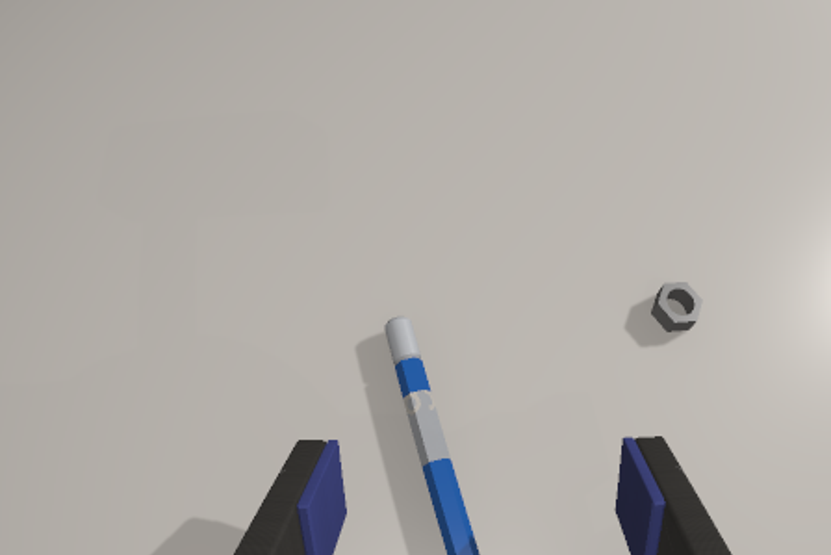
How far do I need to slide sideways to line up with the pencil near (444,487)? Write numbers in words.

one centimetre left

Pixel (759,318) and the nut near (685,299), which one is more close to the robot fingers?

the nut near (685,299)

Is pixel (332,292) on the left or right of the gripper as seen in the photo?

left

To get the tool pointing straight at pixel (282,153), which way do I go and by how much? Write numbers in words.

seven centimetres left and seven centimetres up

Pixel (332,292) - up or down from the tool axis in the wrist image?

up

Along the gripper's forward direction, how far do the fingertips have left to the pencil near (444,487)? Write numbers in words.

one centimetre

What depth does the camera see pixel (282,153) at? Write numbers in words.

nineteen centimetres

